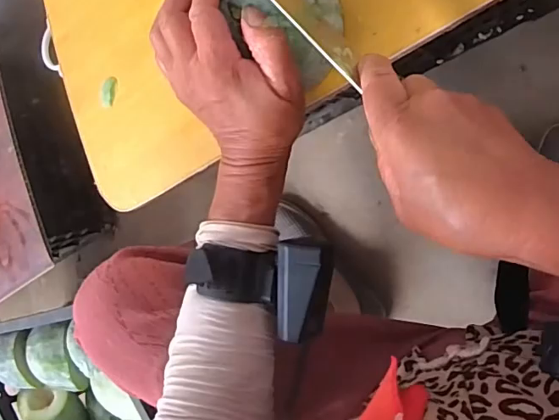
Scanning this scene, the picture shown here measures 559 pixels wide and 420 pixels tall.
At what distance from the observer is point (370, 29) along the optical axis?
372 millimetres

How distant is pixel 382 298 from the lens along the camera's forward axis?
72.4cm

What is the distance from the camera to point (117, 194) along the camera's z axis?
517mm

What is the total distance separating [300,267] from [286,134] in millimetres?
87

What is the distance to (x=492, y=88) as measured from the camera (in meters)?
0.614

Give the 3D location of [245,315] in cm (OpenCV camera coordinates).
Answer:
(-2.4, 7.2, 34.8)

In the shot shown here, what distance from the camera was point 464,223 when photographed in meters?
0.237

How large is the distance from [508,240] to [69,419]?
0.911 meters

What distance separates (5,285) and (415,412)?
0.628m

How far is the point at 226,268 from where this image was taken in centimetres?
34.0

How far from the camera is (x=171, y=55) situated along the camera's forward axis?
1.091 feet

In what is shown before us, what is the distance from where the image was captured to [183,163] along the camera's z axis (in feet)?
1.527

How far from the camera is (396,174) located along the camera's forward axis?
0.834 feet

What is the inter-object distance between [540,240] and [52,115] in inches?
35.67

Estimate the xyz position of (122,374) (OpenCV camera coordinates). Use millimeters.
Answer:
(-125, 131, 381)

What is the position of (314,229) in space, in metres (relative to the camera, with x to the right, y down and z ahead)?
(0.049, 0.028, 0.740)
